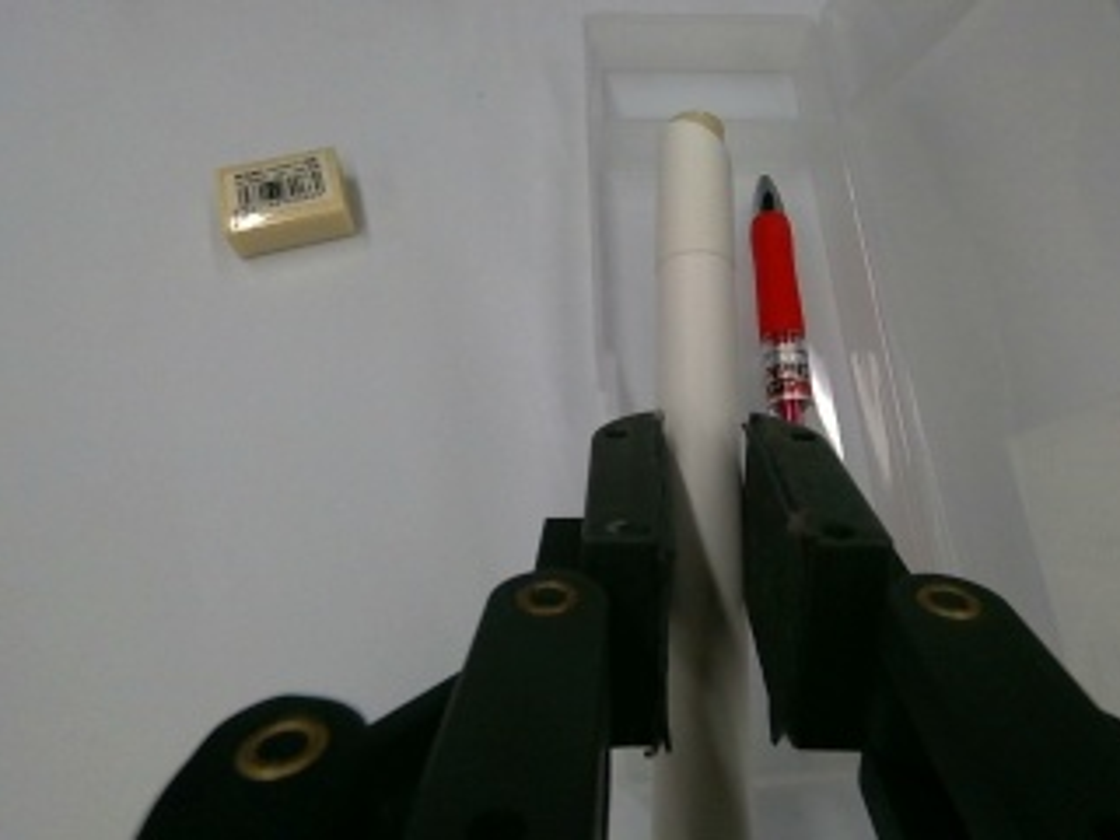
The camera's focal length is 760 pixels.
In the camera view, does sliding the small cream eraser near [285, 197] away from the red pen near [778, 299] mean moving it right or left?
left

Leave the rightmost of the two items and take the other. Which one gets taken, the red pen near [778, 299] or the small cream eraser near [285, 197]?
the small cream eraser

